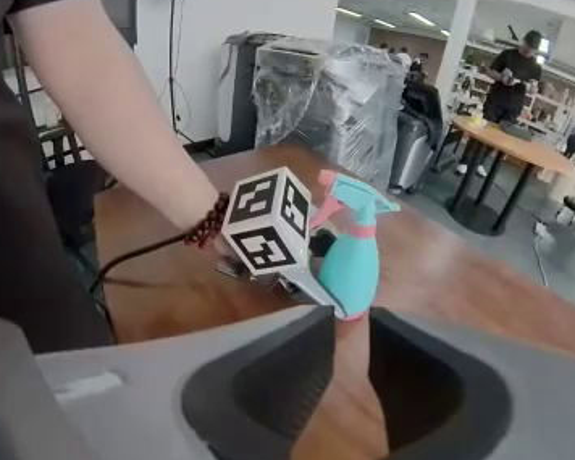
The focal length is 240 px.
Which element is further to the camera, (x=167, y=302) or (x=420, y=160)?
(x=420, y=160)

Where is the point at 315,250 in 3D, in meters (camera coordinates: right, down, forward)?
(0.040, 0.031, 0.355)

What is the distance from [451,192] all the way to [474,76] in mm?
2257

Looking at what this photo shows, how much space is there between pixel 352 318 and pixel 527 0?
13.007 feet

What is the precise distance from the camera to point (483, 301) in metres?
0.333

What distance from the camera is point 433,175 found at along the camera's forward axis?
207.6 cm

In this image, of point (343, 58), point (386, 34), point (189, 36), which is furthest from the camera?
point (386, 34)

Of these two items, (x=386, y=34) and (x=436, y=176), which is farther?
(x=386, y=34)

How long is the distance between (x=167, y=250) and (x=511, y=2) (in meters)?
4.248

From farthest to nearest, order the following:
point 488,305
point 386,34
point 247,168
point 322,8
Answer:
point 386,34 > point 322,8 > point 247,168 > point 488,305

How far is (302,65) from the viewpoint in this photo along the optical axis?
0.742m

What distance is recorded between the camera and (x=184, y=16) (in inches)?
50.82

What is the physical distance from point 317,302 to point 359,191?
14.2cm

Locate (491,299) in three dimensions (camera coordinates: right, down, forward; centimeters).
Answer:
(34.4, 14.0, 33.3)

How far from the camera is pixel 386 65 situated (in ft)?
2.630

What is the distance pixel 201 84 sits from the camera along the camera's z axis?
5.549 ft

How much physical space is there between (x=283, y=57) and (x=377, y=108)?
1.456 feet

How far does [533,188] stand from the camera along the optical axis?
201.2 centimetres

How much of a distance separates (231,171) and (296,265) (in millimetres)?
437

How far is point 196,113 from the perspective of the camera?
181.6cm

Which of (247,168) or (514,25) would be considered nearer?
(247,168)

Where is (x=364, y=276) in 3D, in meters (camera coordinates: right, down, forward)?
(0.090, 0.059, 0.288)

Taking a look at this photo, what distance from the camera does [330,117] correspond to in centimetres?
86.0
